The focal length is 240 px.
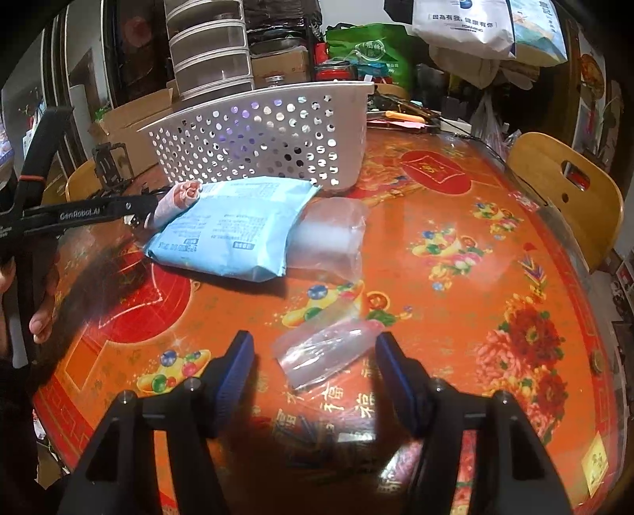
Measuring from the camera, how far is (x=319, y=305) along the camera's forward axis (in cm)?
16.4

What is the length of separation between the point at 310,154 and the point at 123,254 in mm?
253

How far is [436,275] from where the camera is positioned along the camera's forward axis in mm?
172

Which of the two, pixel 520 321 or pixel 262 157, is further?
pixel 262 157

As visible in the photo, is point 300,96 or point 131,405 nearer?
point 131,405

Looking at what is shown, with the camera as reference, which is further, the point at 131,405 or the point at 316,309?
the point at 316,309

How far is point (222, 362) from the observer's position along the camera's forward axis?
0.09 meters

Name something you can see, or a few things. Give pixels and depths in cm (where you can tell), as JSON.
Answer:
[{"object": "pink roll", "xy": [178, 196], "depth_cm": 18.5}, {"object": "small clear plastic bag", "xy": [325, 353]}, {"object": "blue pack", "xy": [234, 230], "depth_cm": 16.6}]

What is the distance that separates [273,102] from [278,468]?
0.27 meters

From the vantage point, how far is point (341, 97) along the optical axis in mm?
169

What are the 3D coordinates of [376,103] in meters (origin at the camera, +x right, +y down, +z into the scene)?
(0.158, -0.430, 0.496)

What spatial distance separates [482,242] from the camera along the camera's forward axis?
19.4 cm

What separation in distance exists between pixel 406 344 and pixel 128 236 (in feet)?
1.14

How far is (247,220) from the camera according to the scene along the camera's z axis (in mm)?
167

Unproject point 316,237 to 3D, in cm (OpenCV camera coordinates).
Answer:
(0.1, -2.3, 16.3)

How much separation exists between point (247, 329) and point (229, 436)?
0.236ft

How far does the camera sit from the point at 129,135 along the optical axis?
0.39 metres

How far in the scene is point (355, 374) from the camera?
5.02 inches
